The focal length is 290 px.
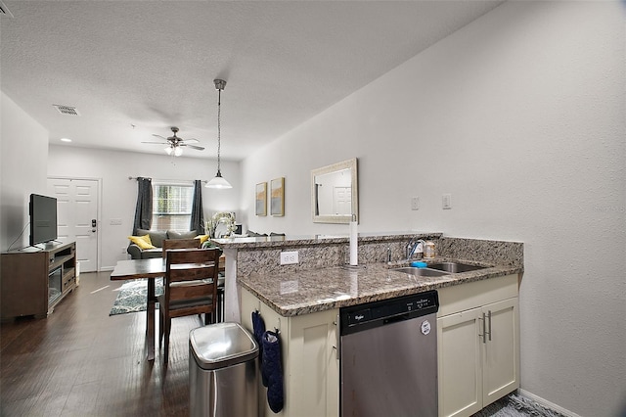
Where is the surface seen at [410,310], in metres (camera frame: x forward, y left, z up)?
(1.42, -0.47, -0.50)

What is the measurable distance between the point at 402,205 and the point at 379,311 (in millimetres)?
1704

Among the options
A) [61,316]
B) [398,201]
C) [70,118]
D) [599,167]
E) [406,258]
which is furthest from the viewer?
[70,118]

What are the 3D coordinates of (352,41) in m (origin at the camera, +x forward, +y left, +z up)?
(2.47, -0.33, 1.40)

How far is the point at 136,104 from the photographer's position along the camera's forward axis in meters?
3.79

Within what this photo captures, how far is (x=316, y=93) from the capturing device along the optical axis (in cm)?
351

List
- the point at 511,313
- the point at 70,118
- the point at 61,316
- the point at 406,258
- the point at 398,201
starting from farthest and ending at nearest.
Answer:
the point at 70,118, the point at 61,316, the point at 398,201, the point at 406,258, the point at 511,313

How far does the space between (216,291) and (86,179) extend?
560 centimetres

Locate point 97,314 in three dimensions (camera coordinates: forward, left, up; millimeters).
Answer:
(3541, 2597, -1278)

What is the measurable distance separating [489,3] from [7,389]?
431 cm

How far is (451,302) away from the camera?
1.62 metres

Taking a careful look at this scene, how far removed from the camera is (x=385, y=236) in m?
2.23

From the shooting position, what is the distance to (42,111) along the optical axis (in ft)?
13.2

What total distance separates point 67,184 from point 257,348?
22.7 feet

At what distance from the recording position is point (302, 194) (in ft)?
15.2

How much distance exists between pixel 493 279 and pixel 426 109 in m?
1.55

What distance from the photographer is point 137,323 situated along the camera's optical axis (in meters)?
3.26

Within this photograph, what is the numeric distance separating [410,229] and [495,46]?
156 centimetres

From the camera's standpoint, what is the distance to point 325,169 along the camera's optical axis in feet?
13.0

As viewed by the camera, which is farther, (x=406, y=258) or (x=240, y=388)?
(x=406, y=258)

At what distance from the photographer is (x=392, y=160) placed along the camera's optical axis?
2969mm

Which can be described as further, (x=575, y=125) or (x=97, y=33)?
(x=97, y=33)

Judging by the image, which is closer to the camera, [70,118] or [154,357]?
[154,357]
